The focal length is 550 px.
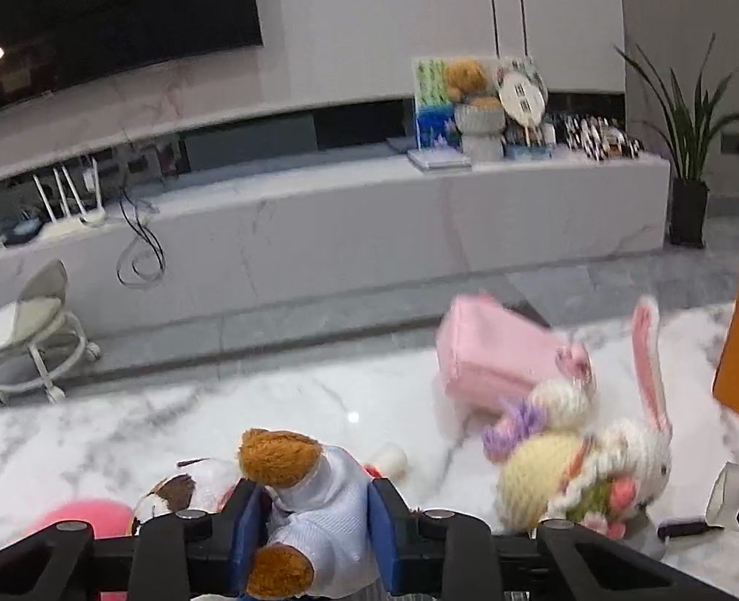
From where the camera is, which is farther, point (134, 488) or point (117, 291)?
point (117, 291)

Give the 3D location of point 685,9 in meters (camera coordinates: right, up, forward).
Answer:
(1.173, 1.091, 1.551)

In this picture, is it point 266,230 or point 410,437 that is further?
point 266,230

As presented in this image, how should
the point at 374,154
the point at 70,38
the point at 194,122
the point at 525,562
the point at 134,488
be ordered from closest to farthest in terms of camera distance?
the point at 525,562 → the point at 134,488 → the point at 70,38 → the point at 194,122 → the point at 374,154

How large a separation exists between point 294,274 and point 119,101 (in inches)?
28.78

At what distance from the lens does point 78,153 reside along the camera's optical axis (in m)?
1.429

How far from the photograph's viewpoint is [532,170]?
1450 millimetres

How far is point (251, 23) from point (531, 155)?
2.834ft

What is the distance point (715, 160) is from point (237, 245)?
186.8 cm

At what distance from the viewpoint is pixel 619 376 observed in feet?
1.396

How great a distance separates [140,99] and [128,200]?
0.302 metres

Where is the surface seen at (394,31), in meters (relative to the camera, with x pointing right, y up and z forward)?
(0.088, 0.788, 1.469)

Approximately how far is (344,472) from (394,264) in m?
1.373

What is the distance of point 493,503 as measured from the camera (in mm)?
321

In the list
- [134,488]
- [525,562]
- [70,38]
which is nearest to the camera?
[525,562]

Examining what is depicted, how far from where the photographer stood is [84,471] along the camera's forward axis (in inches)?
14.41

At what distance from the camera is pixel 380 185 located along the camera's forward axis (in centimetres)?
139.4

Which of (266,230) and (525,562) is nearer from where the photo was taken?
(525,562)

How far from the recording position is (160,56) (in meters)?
1.283

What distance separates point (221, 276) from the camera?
141.7cm

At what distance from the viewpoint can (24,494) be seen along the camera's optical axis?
34.2 cm

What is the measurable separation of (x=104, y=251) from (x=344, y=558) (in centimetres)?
138.8

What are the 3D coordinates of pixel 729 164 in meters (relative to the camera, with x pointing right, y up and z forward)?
(1.498, 0.602, 1.869)
